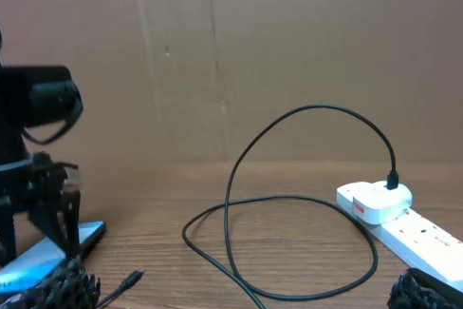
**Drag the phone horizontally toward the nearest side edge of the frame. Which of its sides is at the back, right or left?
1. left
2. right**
2

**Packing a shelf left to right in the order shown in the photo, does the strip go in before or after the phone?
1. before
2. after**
2

